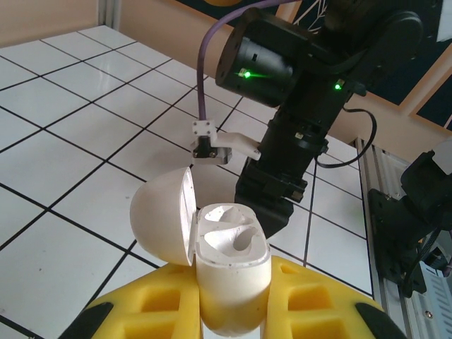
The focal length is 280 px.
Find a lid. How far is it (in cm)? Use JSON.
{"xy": [161, 221], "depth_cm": 6.8}
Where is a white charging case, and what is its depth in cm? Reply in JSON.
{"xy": [231, 272], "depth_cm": 6.6}
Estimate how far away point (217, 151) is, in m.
0.297
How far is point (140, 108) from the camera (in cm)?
49.4
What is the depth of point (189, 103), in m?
0.562
